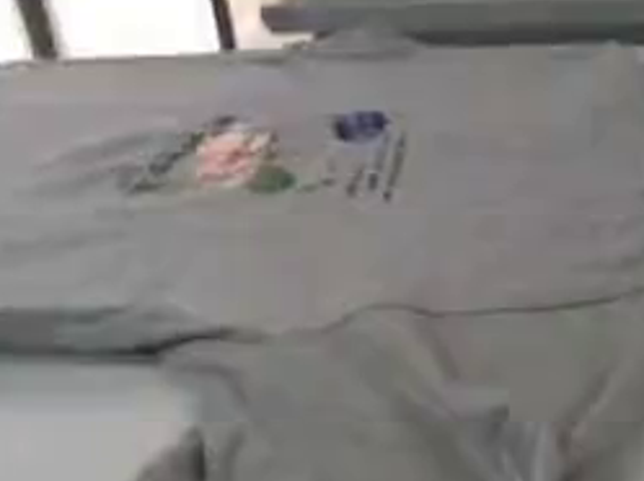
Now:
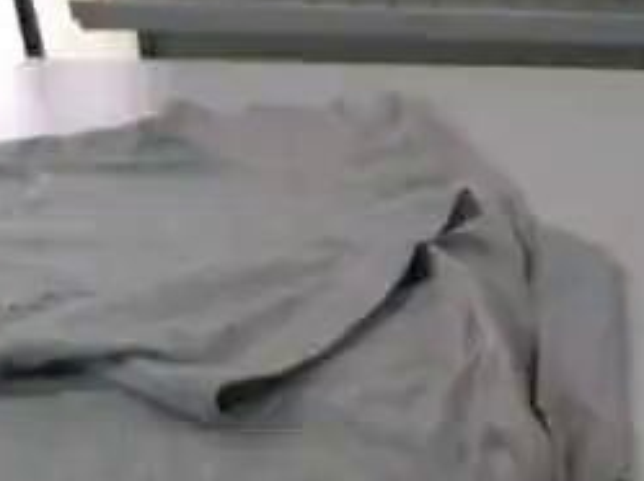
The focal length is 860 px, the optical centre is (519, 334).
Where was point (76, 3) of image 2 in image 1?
[267, 9]
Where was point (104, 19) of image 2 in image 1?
[292, 21]
